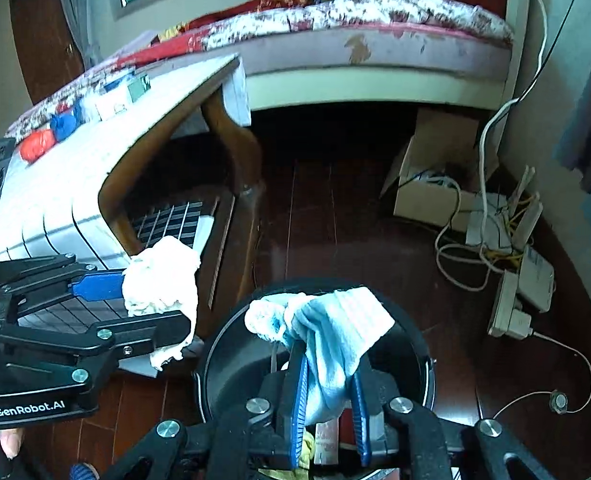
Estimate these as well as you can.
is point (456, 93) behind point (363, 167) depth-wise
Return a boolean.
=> False
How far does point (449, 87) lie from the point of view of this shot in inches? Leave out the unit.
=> 24.8
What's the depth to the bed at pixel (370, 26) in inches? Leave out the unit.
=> 21.3
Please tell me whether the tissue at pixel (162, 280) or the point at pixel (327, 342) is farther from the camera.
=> tissue
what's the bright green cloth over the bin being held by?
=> it's light blue and white, held by a black gripper
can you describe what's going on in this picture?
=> two black grippers with blue finger pads are working in a bedroom, one holding a crumpled white item and the other a light blue and white cloth above a black bin. behind them there's a bed with a floral cover and a wooden-framed piece of furniture with a white cover. on the right, a cardboard box and a tangle of white cables sit on the dark wood floor.
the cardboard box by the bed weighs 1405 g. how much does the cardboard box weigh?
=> the cardboard box weighs 1405 g.
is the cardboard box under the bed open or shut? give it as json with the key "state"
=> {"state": "open"}
